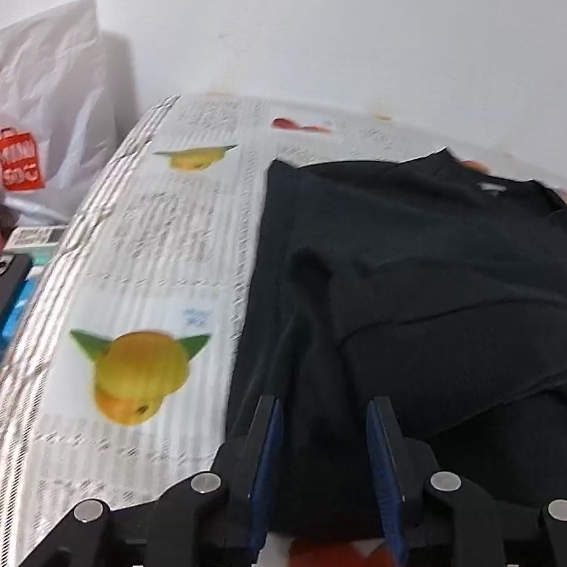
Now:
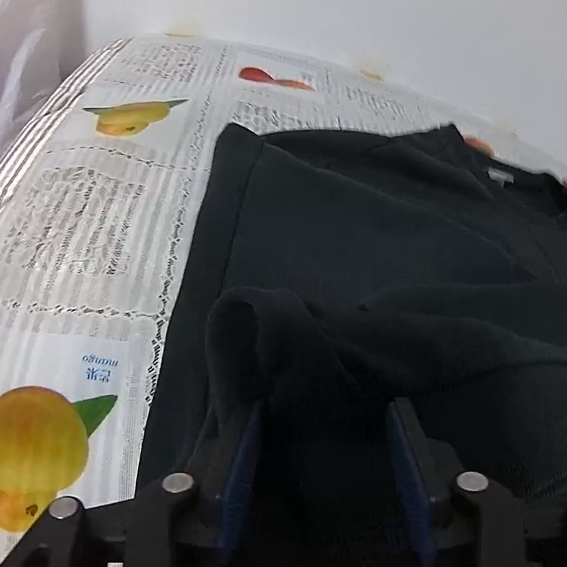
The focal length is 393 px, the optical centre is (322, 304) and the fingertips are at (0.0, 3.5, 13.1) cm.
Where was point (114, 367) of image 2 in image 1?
[208, 316]
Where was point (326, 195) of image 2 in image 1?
[352, 206]
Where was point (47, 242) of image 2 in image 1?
[146, 242]
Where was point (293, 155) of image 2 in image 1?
[326, 179]
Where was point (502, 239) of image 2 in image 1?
[495, 234]
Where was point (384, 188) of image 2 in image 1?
[395, 202]
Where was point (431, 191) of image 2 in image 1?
[436, 202]
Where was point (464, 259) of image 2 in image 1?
[460, 246]
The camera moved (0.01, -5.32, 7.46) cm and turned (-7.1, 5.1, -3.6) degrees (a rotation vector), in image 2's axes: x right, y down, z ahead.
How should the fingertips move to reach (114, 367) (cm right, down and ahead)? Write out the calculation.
Same point in image 1: (208, 316)
Lens distortion: large, but it has little effect on this depth
With the camera's turn undone = (208, 316) rotated by (7.1, -5.1, 3.6) degrees = (169, 258)
Shift in y = 258 - 367 = -109 px
Pixels from centre = 258 - 304 = -46 px
Depth = (focal length * move down - pixels from centre * move ahead) / shift = (393 * (-5.32) - (-46) * 7.46) / (-109) = (-2090.76 - (-343.16)) / (-109) = -1747.6 / (-109) = 16.0 cm
Right of the camera ~ -9.5 cm
Down from the camera ~ 2.9 cm
From the fingertips = (right, down, depth) - fingertips = (-9.5, 2.9, 16.0) - (0.0, 3.5, 13.1) = (-9.5, -0.6, 2.9) cm
Would the fingertips close on that exact spot? no
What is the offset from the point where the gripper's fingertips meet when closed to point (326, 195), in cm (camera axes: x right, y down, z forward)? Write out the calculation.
Same point in image 1: (352, 206)
Lens distortion: small
With the camera's turn undone = (352, 206) rotated by (7.1, -5.1, 3.6) degrees = (325, 154)
Shift in y = 154 - 195 = -41 px
Pixels from centre = 154 - 304 = -150 px
Depth = (focal length * move down - pixels from centre * move ahead) / shift = (393 * (-5.32) - (-150) * 7.46) / (-41) = (-2090.76 - (-1119)) / (-41) = -971.76 / (-41) = 23.7 cm
Right of the camera = (x - centre x) * depth / focal length = (326 - 322) * 23.7 / 393 = 0.2 cm
Down from the camera = (y - centre y) * depth / focal length = (195 - 304) * 23.7 / 393 = -6.6 cm
From the fingertips = (right, down, depth) - fingertips = (0.2, -6.6, 23.7) - (0.0, 3.5, 13.1) = (0.2, -10.1, 10.6) cm
Would the fingertips close on that exact spot? no
